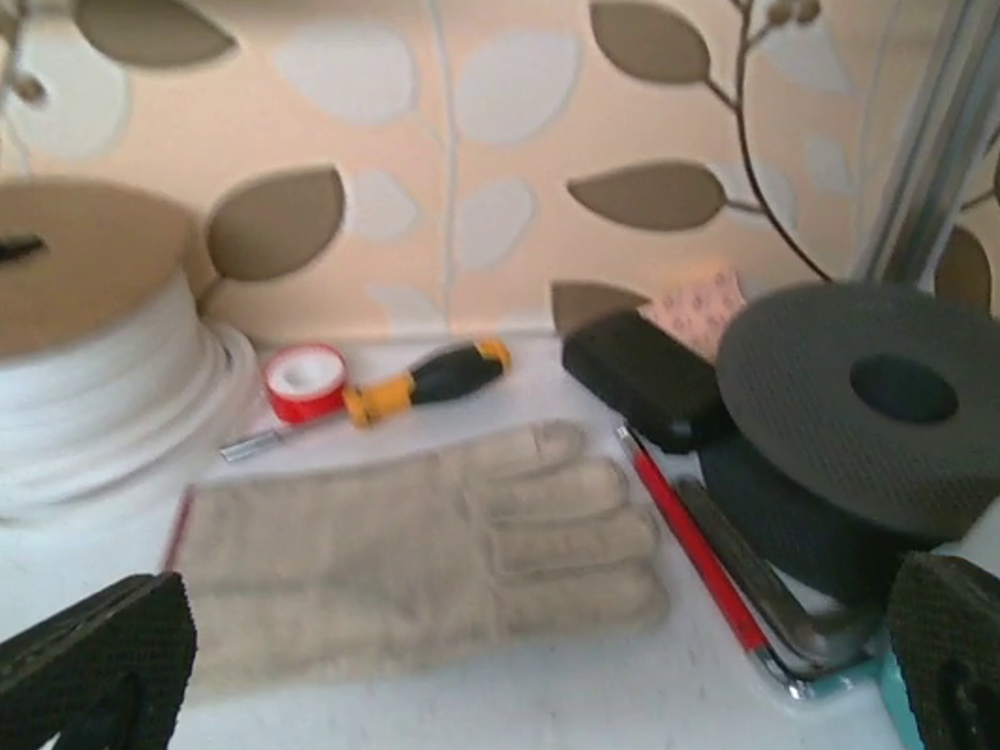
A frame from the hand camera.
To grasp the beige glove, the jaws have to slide left.
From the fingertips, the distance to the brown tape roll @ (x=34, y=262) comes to 0.395 m.
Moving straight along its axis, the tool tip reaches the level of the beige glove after 0.202 m.
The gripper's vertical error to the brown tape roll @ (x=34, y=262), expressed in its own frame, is 0.059 m down.
